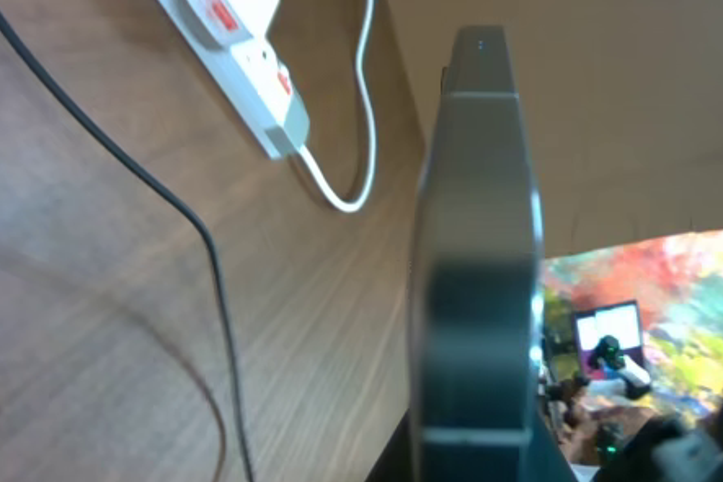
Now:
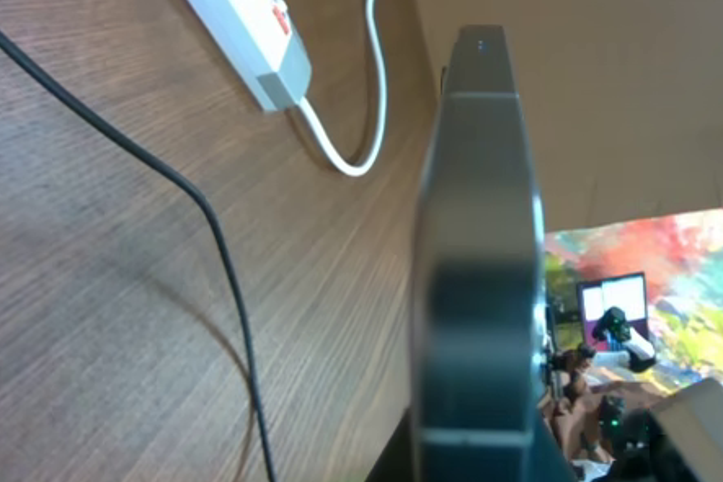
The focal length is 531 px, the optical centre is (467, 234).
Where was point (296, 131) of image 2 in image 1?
[297, 174]
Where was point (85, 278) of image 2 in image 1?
[136, 294]
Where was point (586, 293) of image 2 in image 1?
[581, 323]
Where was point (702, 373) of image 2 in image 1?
[700, 399]
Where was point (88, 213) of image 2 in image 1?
[138, 243]
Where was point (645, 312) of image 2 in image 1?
[640, 340]
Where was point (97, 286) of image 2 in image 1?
[144, 301]
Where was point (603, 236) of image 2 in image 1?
[595, 265]
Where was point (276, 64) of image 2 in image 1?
[281, 118]
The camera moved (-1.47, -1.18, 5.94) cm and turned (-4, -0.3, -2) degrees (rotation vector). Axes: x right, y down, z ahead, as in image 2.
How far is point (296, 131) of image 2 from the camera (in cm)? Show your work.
Same point in image 1: (297, 174)
Lens distortion: small
With the camera's turn undone = (297, 174) rotated by (4, 0.3, 2) degrees = (301, 130)
Disparity in x = 301 - 296 = 5 px, too small to triangulate
Depth ≈ 39.3 cm
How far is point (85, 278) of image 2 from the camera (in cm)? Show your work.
Same point in image 1: (136, 294)
Lens distortion: small
With the camera's turn undone = (136, 294) rotated by (4, 0.3, 2) degrees = (140, 245)
Disparity in x = 140 - 85 = 55 px
Pixels from centre = 140 - 467 = -327 px
Depth = (focal length × move right - pixels from centre × move ahead) / disparity = (531 × (-1.47) - (-327) × 5.94) / 55 = (-780.57 - (-1942.38)) / 55 = 1161.81 / 55 = 21.1 cm
